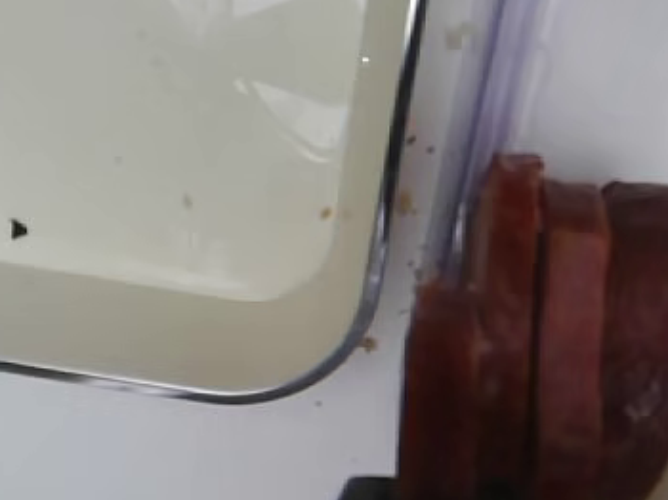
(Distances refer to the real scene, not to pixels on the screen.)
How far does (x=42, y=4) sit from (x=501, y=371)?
113mm

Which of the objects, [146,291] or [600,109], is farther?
[146,291]

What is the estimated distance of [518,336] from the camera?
13.1 cm

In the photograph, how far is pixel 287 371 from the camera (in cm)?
18.7

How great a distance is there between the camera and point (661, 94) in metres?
0.178

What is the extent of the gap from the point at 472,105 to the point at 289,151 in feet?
0.124

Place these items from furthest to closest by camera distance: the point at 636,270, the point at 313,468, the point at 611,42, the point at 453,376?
1. the point at 313,468
2. the point at 611,42
3. the point at 636,270
4. the point at 453,376

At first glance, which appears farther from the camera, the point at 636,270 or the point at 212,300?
the point at 212,300

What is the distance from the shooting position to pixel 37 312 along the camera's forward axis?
198mm

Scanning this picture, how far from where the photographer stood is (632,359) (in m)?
0.134

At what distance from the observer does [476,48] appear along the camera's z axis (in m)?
0.179

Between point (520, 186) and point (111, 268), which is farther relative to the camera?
point (111, 268)

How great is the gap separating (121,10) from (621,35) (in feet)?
0.308

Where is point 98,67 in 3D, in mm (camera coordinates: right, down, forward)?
(-45, -35, 187)

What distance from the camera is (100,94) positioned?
190 millimetres

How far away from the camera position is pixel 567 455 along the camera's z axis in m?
0.127

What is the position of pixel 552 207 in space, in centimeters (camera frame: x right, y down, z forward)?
(3.4, -0.7, 14.3)

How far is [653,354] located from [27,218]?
0.131 metres

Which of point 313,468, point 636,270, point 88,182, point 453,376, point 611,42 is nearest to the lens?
point 453,376

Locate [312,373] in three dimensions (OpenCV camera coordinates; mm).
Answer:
(-4, 24, 183)

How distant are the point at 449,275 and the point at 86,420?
3.65 inches

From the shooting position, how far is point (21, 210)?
0.662 ft
